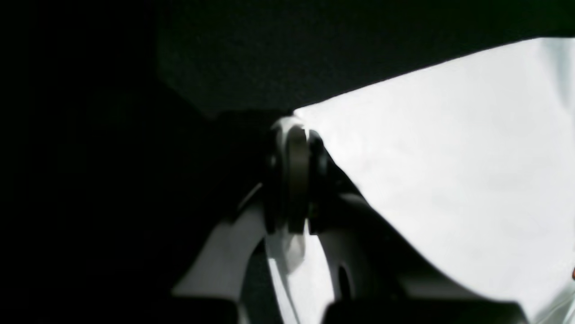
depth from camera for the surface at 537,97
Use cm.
16.1 centimetres

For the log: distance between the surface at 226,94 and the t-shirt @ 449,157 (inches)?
5.5 inches

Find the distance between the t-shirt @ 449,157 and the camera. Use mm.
153 millimetres

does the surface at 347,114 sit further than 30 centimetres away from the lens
Nope

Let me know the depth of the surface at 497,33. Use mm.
147 millimetres

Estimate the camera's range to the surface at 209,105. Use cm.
11.7 centimetres

